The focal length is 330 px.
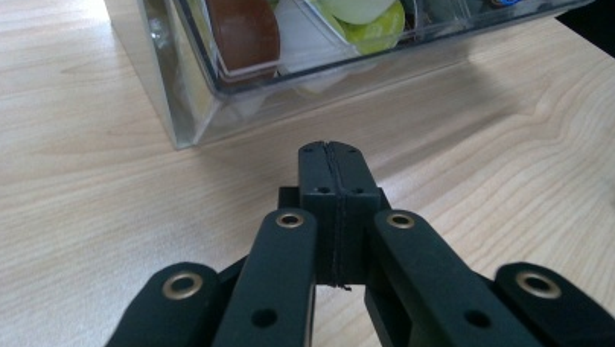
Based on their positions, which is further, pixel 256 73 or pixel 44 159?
pixel 44 159

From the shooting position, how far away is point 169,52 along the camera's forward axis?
0.464 ft

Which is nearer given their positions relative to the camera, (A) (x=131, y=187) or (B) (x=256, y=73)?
(B) (x=256, y=73)

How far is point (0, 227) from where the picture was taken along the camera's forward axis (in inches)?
5.49

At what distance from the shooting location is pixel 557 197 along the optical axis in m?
0.222

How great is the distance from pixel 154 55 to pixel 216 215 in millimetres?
78

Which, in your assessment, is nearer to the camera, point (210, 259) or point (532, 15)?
point (210, 259)

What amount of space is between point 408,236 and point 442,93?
21.7 centimetres

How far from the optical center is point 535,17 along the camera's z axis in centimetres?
18.6

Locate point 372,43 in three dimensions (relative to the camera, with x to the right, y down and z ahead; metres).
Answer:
(0.028, -0.057, 0.144)

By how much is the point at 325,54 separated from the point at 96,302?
13.5 cm

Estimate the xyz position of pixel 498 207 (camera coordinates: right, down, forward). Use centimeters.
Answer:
(11.8, 2.1, 20.5)

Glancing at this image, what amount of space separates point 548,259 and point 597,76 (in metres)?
0.245

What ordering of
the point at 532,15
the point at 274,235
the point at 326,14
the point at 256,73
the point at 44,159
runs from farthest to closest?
the point at 532,15 > the point at 44,159 > the point at 326,14 > the point at 256,73 > the point at 274,235

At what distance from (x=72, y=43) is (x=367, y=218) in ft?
0.732

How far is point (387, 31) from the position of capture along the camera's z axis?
0.552 feet

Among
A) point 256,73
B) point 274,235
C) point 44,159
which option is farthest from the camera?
point 44,159

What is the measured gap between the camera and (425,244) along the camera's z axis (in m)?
0.069

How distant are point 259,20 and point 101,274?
123mm

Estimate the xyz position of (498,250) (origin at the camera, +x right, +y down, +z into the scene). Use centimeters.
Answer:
(10.8, 4.4, 18.7)

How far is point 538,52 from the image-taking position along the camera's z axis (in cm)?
32.9

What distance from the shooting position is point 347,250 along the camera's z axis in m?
0.089

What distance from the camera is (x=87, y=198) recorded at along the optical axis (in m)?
0.154
